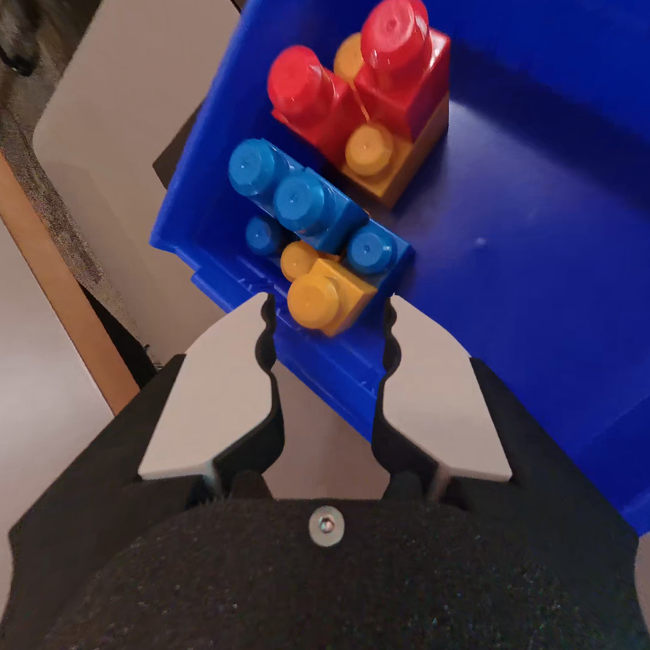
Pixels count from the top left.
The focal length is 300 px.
Looking through the camera, the spot at pixel (618, 76) is about 5.5 inches away.
The distance between the lens and the spot at pixel (325, 387) is 5.7 inches.
In this image, the depth of the spot at pixel (518, 102) is roughly 7.0 inches.
In the real scene, the spot at pixel (38, 261) and the spot at pixel (544, 165) are separated by 16.5 inches, point to point.
The photo places the spot at pixel (76, 163) at a depth of 12.8 inches.
